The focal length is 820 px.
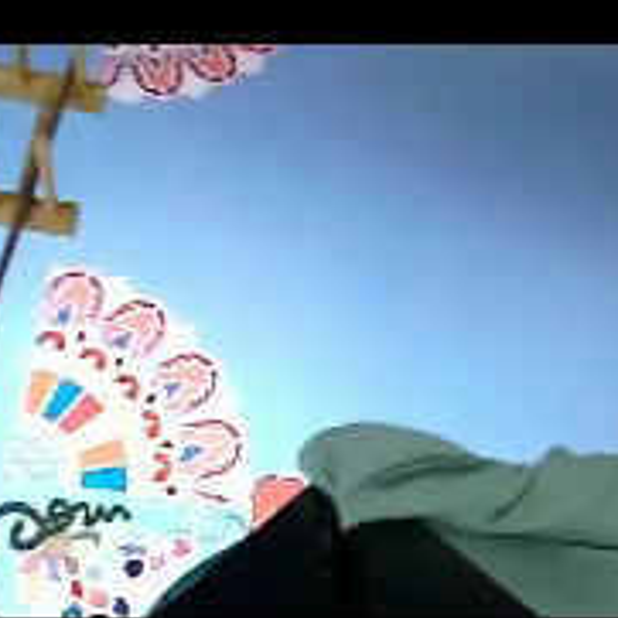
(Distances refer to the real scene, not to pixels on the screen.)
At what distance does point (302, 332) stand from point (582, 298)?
0.23 meters

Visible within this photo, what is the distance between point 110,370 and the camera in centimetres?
55.9

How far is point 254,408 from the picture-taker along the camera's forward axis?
0.57 m

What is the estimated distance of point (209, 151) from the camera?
0.63 metres

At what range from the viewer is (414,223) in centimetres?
64.5

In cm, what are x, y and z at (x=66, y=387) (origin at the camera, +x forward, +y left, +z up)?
(54.9, 16.3, -5.3)

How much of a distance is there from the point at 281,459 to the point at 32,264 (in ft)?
0.72

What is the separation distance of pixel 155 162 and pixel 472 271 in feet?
0.84

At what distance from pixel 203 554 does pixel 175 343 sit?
14.7cm

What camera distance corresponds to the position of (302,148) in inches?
25.57

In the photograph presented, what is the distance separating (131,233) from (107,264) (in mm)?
30

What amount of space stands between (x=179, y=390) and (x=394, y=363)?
0.16 metres

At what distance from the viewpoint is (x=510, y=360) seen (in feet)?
2.02

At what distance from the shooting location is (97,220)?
595 mm

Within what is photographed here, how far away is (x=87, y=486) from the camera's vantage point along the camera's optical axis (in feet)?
1.73

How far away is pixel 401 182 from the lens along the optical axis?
25.81 inches

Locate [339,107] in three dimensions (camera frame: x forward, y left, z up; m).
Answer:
(0.670, -0.025, 0.163)

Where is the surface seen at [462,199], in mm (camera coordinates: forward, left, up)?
(660, -123, 87)
